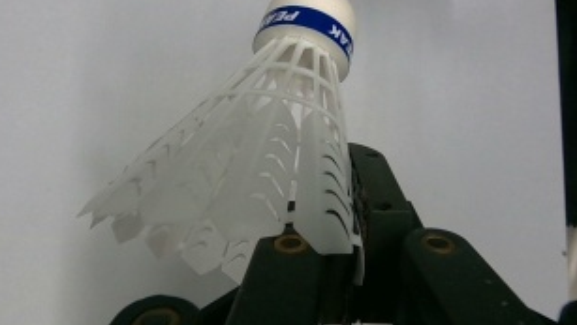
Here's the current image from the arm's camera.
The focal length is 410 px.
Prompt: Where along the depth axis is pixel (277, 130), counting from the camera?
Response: 9.6 cm or so.

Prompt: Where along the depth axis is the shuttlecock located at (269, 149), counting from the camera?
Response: 9.5 cm or so.

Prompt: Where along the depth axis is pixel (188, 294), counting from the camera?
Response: 20.0 cm or so.

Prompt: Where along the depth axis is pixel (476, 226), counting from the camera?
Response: 20.3 cm or so.

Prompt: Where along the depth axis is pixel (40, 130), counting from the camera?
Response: 21.2 cm or so.

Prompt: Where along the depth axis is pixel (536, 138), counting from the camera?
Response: 20.9 cm or so.

